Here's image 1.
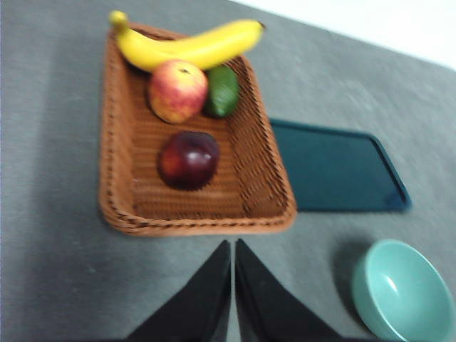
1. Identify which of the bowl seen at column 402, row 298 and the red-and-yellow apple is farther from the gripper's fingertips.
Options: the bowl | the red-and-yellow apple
the bowl
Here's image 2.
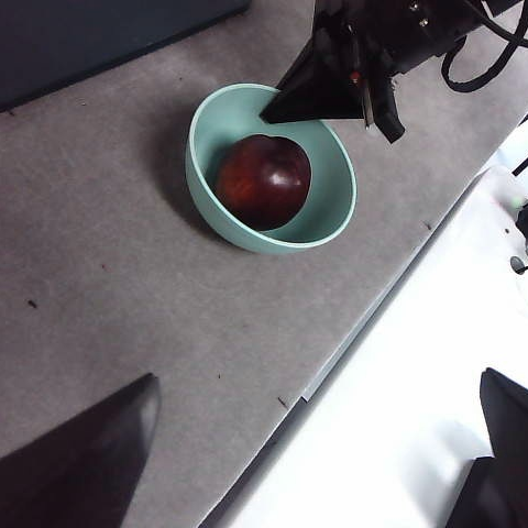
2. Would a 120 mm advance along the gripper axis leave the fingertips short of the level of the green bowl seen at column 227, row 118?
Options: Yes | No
Yes
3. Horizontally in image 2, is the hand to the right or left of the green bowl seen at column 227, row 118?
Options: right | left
right
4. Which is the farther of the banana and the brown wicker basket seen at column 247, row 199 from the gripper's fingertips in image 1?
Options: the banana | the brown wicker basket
the banana
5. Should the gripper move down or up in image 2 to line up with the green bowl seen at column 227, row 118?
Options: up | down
up
